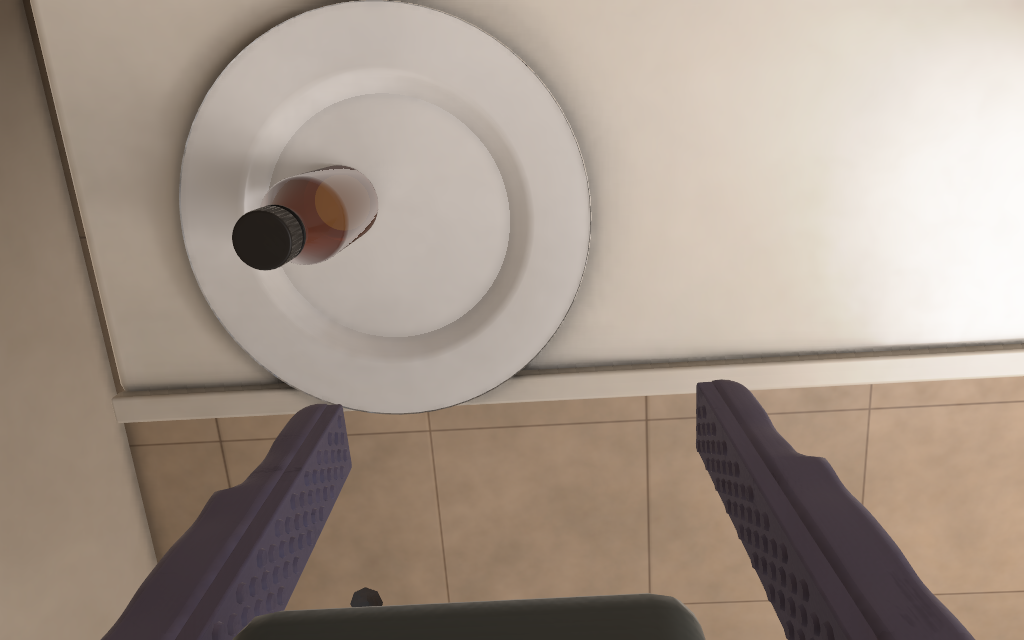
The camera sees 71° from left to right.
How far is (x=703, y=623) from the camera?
1.606 m

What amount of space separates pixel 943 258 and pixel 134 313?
0.541m

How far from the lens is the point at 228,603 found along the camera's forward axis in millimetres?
102

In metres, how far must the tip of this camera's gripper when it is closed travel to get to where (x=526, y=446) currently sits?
1.353

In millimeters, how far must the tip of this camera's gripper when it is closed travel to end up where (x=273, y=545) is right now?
65

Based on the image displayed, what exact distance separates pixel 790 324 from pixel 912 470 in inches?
48.63

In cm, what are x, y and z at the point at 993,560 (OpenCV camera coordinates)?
(103.6, 51.7, 153.8)

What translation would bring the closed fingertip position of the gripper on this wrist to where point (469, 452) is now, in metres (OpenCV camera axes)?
(-0.091, 0.255, 1.340)

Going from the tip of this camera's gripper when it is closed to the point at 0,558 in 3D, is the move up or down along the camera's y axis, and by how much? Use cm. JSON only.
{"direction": "down", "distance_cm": 36.3}

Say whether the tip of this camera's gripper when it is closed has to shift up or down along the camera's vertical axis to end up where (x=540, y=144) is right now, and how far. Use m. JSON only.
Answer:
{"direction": "up", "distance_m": 0.131}

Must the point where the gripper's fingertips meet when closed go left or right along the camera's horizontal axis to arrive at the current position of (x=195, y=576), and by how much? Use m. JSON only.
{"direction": "left", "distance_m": 0.048}

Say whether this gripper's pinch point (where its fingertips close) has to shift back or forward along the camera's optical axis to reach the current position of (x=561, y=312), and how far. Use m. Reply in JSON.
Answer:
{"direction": "forward", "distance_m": 0.296}

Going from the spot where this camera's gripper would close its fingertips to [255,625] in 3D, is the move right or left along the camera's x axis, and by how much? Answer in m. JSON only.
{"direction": "left", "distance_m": 0.019}

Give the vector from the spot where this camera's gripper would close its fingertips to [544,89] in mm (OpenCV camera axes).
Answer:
(17, -161, 258)

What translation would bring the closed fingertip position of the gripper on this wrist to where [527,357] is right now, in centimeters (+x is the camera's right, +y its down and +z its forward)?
(0.8, 0.0, 30.5)

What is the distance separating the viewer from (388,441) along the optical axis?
1.506 meters

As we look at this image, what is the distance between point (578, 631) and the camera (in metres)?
0.044

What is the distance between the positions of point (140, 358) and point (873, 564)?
1.669 feet

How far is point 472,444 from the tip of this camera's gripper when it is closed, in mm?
1358

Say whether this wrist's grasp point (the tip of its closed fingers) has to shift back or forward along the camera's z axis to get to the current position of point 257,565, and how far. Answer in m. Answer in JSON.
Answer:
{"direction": "back", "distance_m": 0.054}
